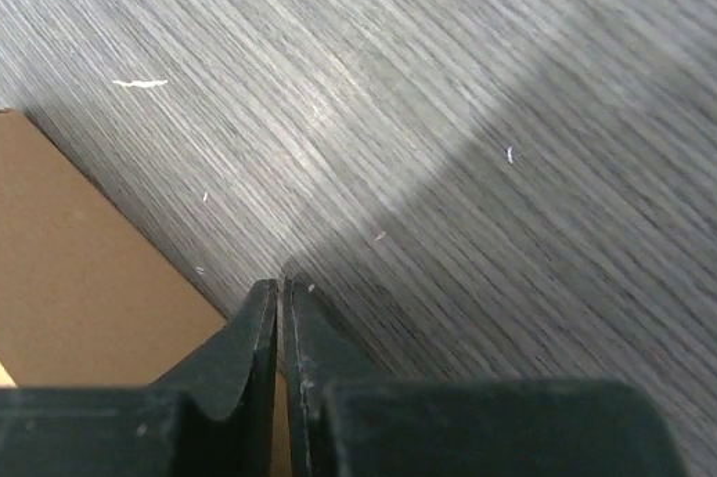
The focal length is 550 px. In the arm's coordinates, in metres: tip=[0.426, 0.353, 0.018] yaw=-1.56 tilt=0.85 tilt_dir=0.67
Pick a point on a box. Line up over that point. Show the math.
Box: at (17, 232)
Where the gripper would land: (287, 283)
Offset right in the picture ≈ -0.074 m
Offset up in the picture ≈ 0.012 m
Picture right, in the arm's axes = (cos(yaw), sin(yaw)) = (cos(-1.56), sin(-1.56)) = (0.011, -1.000)
Picture up, in the arm's axes = (-sin(yaw), cos(yaw)) = (1.000, 0.011)
Move = offset right × picture right + offset up × picture up = -0.074 × (0.011, -1.000) + 0.012 × (1.000, 0.011) = (0.011, 0.074) m
Goal = tip + move = (0.426, 0.353) + (0.011, 0.074) = (0.437, 0.427) m
Length of the move = √(0.011² + 0.074²) = 0.075 m
Lined up before moving (within 0.02 m)? 0.075 ≥ 0.02, so no
